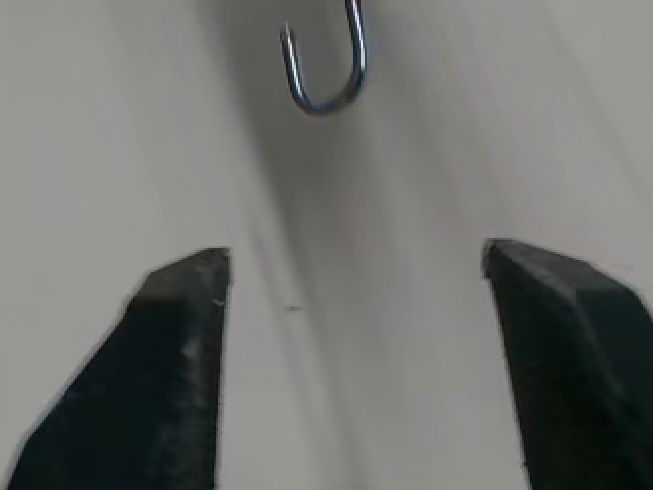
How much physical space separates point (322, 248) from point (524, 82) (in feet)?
0.384

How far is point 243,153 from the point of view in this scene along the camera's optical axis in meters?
0.240

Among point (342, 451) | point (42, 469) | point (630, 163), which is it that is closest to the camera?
point (42, 469)

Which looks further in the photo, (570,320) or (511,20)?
(511,20)

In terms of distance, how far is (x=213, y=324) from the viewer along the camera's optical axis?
0.260 feet

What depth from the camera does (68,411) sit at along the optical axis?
6.6 cm

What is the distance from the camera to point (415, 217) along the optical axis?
0.819 feet

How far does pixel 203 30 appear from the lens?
25.6 centimetres

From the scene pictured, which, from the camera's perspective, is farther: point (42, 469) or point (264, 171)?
point (264, 171)

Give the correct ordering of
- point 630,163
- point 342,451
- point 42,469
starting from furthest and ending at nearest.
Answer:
point 630,163, point 342,451, point 42,469

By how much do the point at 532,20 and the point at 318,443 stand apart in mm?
197

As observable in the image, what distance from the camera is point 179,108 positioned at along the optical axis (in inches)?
9.45

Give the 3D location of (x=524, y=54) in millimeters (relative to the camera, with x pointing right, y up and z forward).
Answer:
(77, 74, 304)

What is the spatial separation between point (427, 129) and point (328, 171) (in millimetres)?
43

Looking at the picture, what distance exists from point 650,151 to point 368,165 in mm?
119

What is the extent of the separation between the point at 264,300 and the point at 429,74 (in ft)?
0.362

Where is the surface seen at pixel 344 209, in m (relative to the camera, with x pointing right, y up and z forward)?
(0.005, 0.011, 0.242)

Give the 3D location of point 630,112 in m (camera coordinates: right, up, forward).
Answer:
(0.118, 0.052, 0.308)

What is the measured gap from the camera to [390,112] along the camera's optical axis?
265mm

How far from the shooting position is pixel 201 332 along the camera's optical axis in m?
0.075

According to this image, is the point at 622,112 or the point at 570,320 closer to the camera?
the point at 570,320

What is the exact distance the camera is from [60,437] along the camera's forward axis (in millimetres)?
64
